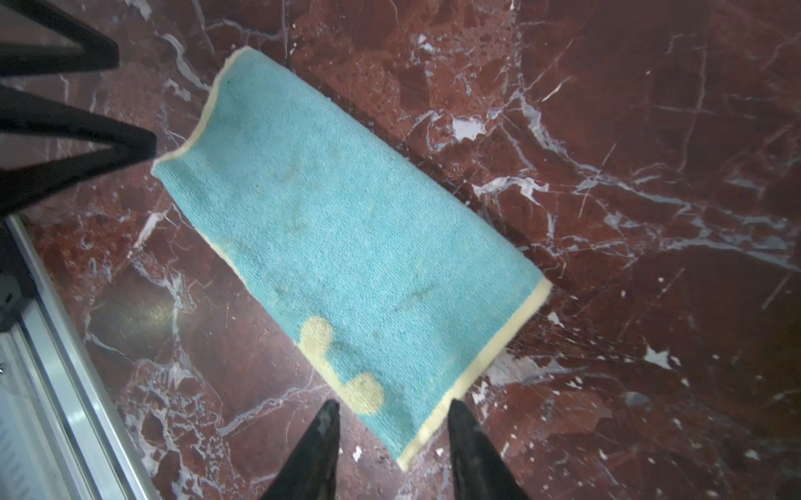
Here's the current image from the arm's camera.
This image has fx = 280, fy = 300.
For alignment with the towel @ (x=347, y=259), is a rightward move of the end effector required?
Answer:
no
